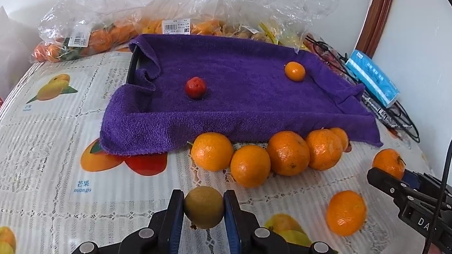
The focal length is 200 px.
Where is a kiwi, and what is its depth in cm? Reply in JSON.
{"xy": [203, 207], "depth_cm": 10.4}
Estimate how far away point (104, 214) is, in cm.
12.9
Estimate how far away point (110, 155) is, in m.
0.163
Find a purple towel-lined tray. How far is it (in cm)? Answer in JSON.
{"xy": [250, 101], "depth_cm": 23.4}
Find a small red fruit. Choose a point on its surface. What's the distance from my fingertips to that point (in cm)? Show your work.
Where the fingertips would meet: pixel (202, 197), depth ≈ 13.1 cm
Small red fruit: pixel (194, 87), depth ≈ 20.8 cm
Forward = object depth − fingertip depth = 20.8 − 13.1 = 7.7 cm
Right of the fingertips ≈ -0.9 cm
Down from the fingertips ≈ -9.8 cm
Distance = √(forward² + right² + down²) = √(7.7² + (-0.9)² + (-9.8)²) = 12.5 cm
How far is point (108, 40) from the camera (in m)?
0.291
